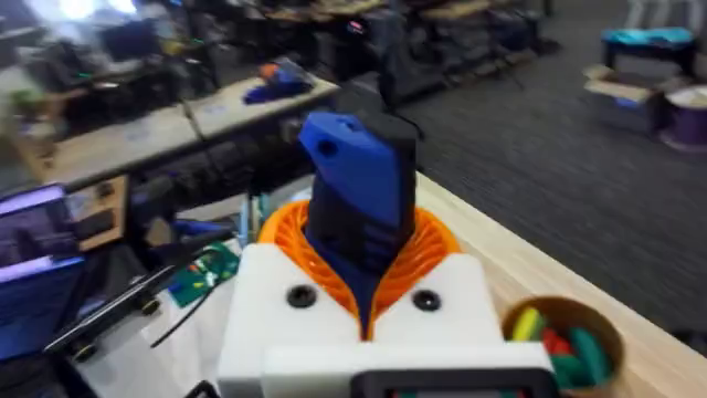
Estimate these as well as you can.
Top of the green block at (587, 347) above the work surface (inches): 3.2
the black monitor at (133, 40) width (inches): 21.1
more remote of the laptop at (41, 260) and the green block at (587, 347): laptop
